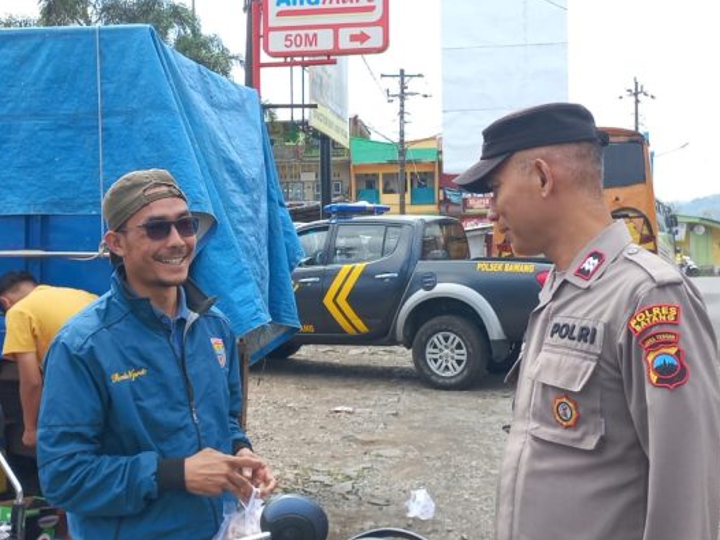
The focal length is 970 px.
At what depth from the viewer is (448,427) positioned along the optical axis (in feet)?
27.3

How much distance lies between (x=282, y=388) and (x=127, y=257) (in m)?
8.22

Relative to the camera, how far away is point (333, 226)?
429 inches

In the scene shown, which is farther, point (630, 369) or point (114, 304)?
point (114, 304)

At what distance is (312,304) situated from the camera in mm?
10661

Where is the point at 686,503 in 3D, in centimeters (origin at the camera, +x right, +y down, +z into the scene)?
(54, 38, 161)

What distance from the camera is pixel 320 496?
6180 mm

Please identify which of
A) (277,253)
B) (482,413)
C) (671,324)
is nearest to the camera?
(671,324)

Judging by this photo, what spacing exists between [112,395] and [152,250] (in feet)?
1.15

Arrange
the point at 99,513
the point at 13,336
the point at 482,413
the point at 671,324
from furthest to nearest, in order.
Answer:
the point at 482,413 → the point at 13,336 → the point at 99,513 → the point at 671,324

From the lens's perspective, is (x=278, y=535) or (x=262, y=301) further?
(x=262, y=301)

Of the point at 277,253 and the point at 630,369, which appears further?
the point at 277,253

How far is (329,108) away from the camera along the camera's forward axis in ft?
81.9

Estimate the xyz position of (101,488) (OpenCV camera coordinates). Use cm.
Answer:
(-58, 49, 216)

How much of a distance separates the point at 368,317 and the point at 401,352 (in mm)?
3308

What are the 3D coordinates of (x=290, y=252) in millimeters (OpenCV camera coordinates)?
(-452, -117, 6303)

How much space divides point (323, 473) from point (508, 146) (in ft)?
16.8

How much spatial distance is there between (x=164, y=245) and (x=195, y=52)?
23538 millimetres

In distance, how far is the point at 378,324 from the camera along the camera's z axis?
412 inches

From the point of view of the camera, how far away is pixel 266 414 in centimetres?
892

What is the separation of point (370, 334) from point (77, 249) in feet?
18.5

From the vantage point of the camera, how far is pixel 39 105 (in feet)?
17.0

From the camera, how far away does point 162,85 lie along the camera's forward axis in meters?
4.99
